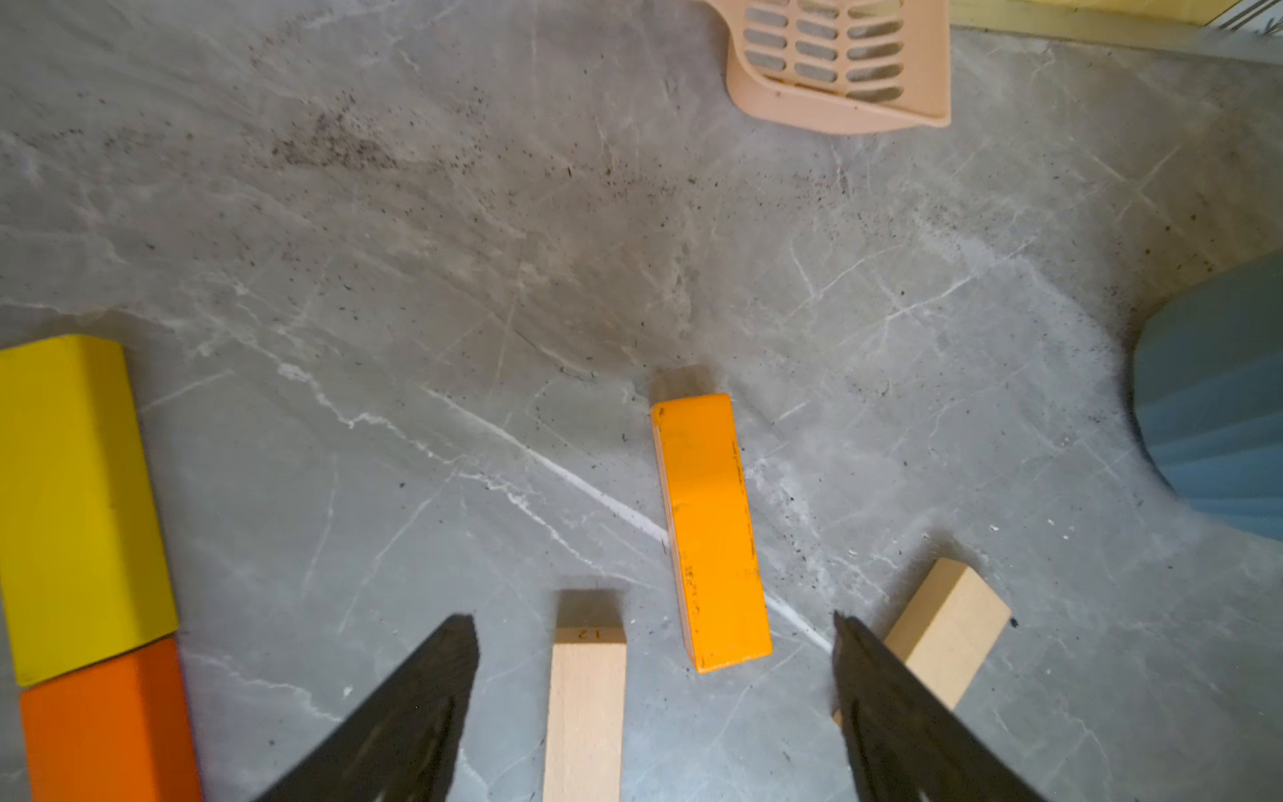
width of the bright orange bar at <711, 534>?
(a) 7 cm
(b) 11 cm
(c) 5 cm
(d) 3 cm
(d) 3 cm
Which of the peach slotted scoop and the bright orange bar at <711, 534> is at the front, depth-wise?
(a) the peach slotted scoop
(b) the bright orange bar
(b) the bright orange bar
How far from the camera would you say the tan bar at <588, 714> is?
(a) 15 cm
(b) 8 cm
(a) 15 cm
